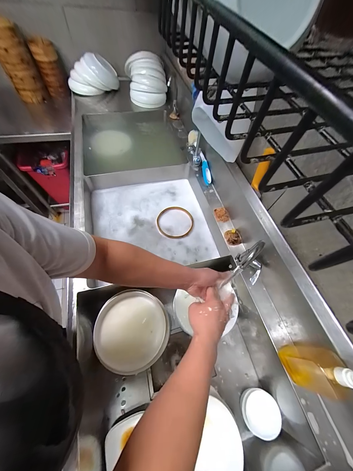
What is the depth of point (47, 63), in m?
1.063
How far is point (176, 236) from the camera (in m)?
0.790
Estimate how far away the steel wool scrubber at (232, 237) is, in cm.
67.2
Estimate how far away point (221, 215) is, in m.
0.719
